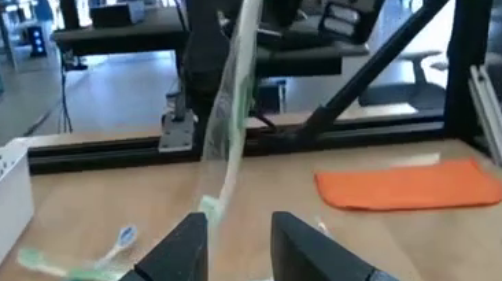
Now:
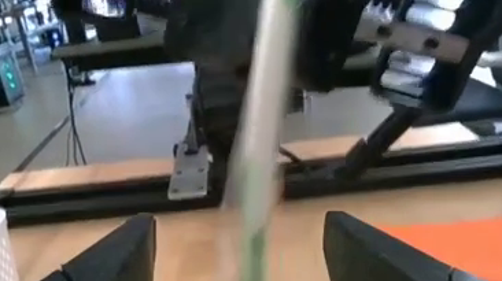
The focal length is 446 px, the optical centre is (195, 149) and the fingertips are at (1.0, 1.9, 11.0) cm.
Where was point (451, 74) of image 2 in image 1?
[366, 20]
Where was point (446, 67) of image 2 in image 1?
[363, 16]
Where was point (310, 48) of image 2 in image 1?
out of view
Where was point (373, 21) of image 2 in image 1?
out of view
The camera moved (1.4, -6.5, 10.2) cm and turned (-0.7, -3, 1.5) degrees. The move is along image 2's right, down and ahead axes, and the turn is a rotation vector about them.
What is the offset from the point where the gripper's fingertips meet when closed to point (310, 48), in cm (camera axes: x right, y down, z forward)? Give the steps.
Match in image 1: out of view, so can't triangulate
Depth: about 17.7 cm
Right of the camera = (x - centre x) * depth / focal length = (310 - 195) * 17.7 / 446 = 4.6 cm
Down from the camera = (y - centre y) * depth / focal length = (48 - 149) * 17.7 / 446 = -4.0 cm
Offset = (right, down, depth) - fingertips = (4.6, -4.0, 17.7) - (1.0, 1.9, 11.0) = (3.6, -5.9, 6.7) cm
Would the fingertips close on that exact spot? no
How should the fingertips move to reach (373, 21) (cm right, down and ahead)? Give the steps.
Match in image 1: out of view, so can't triangulate
Depth: about 18.5 cm
Right of the camera = (x - centre x) * depth / focal length = (373 - 195) * 18.5 / 446 = 7.4 cm
Down from the camera = (y - centre y) * depth / focal length = (21 - 149) * 18.5 / 446 = -5.3 cm
Offset = (right, down, depth) - fingertips = (7.4, -5.3, 18.5) - (1.0, 1.9, 11.0) = (6.4, -7.2, 7.5) cm
Would the fingertips close on that exact spot? no
